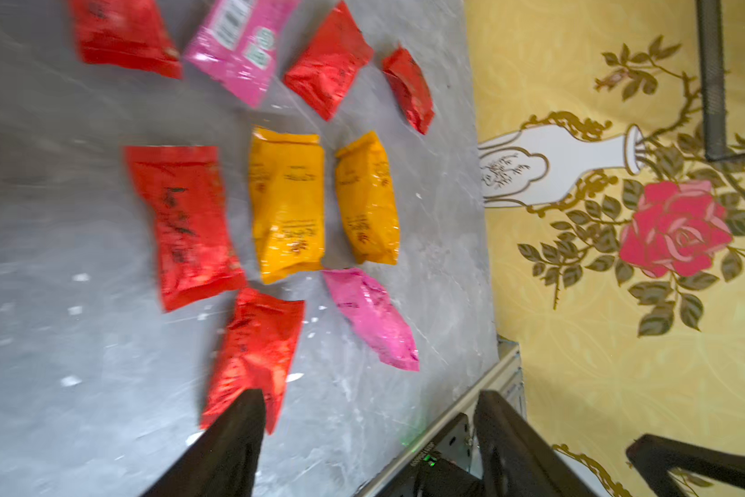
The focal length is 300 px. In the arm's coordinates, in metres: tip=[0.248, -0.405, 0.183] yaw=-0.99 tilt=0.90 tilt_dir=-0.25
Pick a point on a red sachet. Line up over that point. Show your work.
Red sachet: at (253, 349)
Spot straight below the gripper: (202, 325)
Offset right in the picture ≈ 0.025 m
Offset up in the picture ≈ -0.014 m
Picture right, in the arm's axes = (cos(yaw), sin(yaw)) = (cos(-0.99), sin(-0.99)) = (0.549, -0.836)
Picture up, in the arm's axes = (-sin(yaw), cos(yaw)) = (0.836, 0.549)
Move = offset right * picture right + offset up * picture up = 0.025 * (0.549, -0.836) + (-0.014) * (0.836, 0.549) = (0.002, -0.029) m
New position = tip + move = (0.248, -0.405) + (0.002, -0.029) = (0.250, -0.434) m
Length of the move = sqrt(0.002^2 + (-0.029)^2) = 0.029 m
Lined up to begin with (within 0.02 m)? 0.029 >= 0.02, so no
